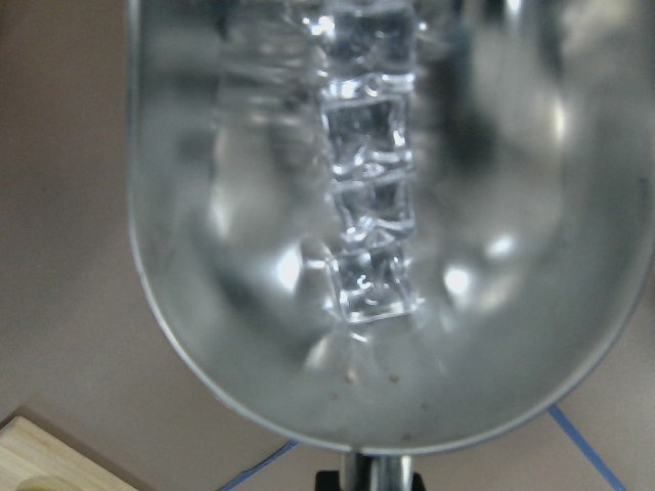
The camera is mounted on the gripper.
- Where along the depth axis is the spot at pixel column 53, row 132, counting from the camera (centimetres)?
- 30.2 centimeters
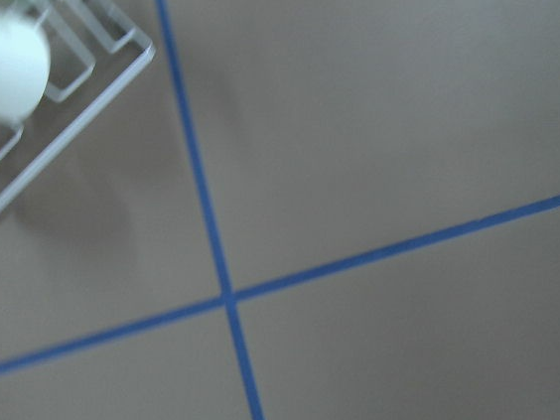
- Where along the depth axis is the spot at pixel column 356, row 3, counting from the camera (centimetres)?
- 45.5 centimeters
